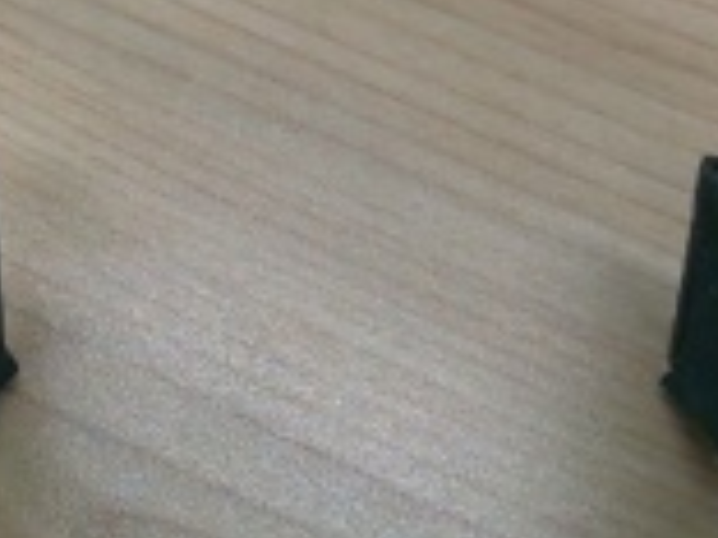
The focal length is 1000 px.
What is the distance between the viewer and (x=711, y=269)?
90 mm

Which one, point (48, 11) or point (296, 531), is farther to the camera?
point (48, 11)

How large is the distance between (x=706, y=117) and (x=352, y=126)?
0.142ft

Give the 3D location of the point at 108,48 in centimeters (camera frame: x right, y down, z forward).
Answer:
(-3.2, -2.8, 12.1)

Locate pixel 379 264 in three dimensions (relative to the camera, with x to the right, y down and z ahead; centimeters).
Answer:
(0.2, -0.1, 11.3)

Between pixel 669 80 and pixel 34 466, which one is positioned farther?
pixel 669 80

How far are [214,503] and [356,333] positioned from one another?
2.3 centimetres

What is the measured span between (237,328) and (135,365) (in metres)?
0.012

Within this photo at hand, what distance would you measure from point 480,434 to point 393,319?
0.015m

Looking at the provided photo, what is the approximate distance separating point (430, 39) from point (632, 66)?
25 millimetres

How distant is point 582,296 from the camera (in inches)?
4.50

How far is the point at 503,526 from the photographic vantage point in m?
0.104

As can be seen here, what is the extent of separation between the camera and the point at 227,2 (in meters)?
0.125

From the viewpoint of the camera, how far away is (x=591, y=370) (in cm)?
11.1

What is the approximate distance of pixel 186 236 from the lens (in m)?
0.112

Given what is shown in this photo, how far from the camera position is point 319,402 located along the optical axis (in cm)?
10.7

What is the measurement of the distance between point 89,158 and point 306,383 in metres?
0.037

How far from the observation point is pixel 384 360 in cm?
10.9

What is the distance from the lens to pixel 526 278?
0.376 ft

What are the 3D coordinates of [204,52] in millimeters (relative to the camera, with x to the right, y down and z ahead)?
(-19, -27, 122)
